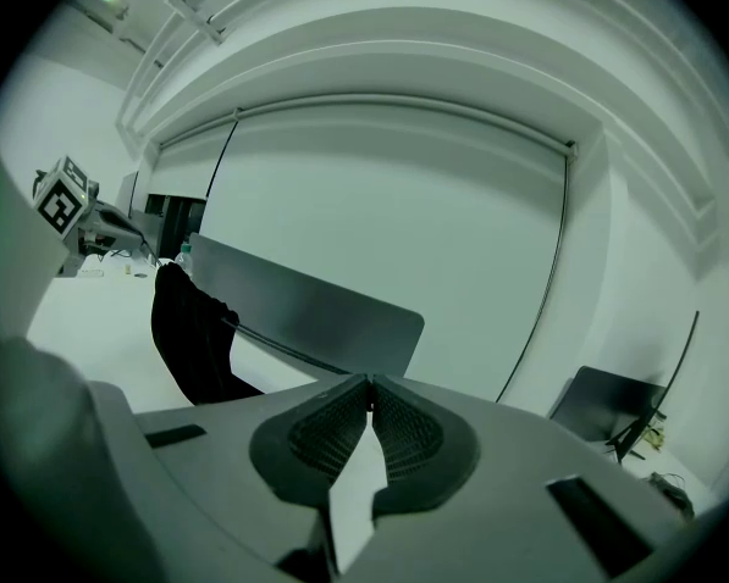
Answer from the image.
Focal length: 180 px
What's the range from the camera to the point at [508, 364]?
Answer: Approximately 532 mm.
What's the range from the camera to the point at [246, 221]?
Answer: Approximately 780 mm.
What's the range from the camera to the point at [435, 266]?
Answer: Approximately 575 mm.
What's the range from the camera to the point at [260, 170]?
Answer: Approximately 739 mm.
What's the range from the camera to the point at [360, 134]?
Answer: Approximately 597 mm.
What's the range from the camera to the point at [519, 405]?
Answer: Approximately 440 mm.
